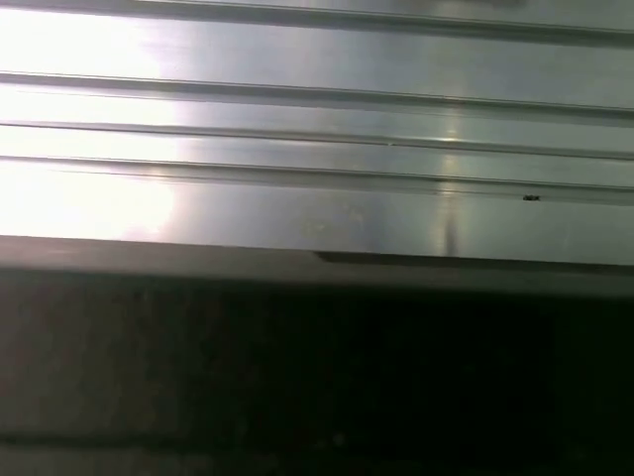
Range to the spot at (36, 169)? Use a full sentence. Seen from the camera, the spot at (36, 169) lies at a depth of 7.6 inches.
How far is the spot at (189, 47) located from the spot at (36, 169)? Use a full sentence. The segment joining the spot at (189, 47) and the spot at (36, 169) has a length of 3.8 inches.
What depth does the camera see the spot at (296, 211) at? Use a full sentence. The image puts the spot at (296, 211) at a depth of 7.8 inches.
